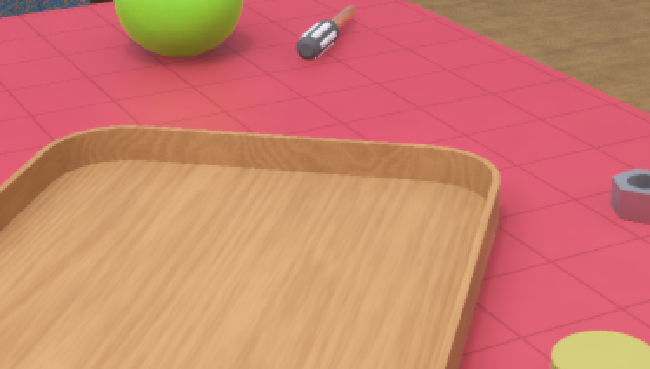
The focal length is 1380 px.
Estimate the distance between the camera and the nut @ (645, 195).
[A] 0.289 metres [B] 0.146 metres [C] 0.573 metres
[C] 0.573 metres
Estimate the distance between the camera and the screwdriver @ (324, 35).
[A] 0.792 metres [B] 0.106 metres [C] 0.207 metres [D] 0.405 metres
[A] 0.792 metres
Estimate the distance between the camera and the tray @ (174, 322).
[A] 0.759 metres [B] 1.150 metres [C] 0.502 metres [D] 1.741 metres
[C] 0.502 metres
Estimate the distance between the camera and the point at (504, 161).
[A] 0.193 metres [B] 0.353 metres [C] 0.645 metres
[C] 0.645 metres
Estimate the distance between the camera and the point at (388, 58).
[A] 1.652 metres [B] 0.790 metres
[B] 0.790 metres
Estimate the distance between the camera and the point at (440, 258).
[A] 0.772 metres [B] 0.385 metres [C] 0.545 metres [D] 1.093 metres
[C] 0.545 metres
